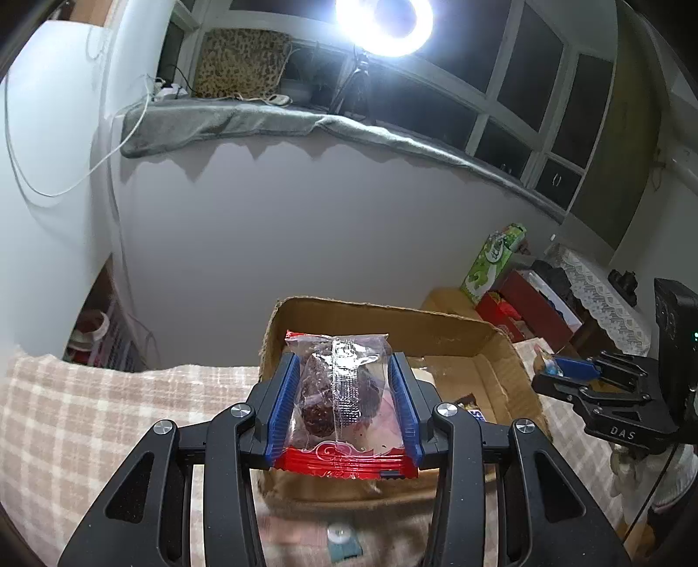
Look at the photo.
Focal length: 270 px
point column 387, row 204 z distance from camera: 62.8 centimeters
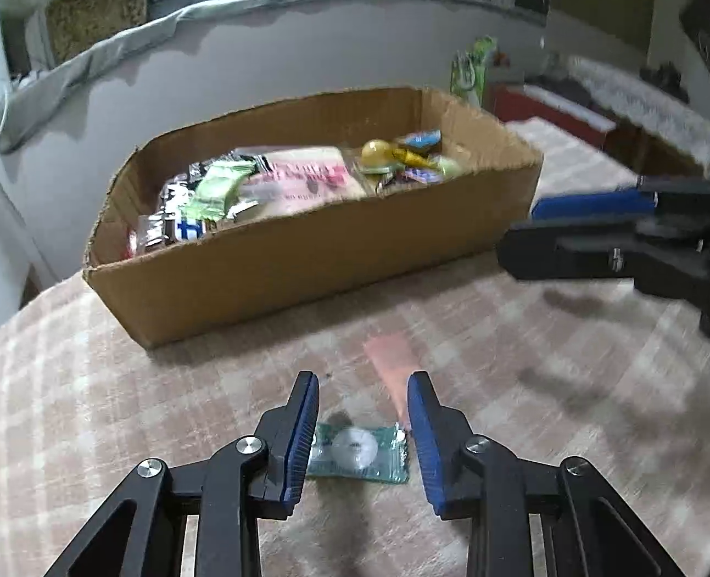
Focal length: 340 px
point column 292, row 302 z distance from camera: 17.7 centimeters
